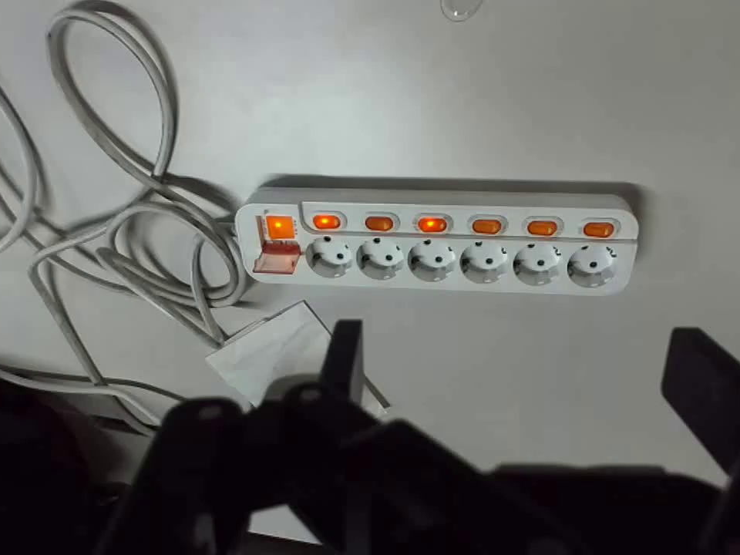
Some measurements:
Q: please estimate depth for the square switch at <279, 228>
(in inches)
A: 18.3
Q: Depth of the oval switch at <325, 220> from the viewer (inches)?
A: 17.8
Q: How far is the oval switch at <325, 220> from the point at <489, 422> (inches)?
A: 11.4
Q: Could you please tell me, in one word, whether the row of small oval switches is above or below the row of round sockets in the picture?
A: Above
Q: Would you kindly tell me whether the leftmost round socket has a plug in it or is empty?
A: The leftmost round socket is empty.
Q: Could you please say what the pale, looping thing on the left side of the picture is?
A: It is a long, pale electrical cable.
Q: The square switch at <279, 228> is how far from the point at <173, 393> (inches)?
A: 10.9
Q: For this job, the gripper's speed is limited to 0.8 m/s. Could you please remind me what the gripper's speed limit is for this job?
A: 0.8 m/s
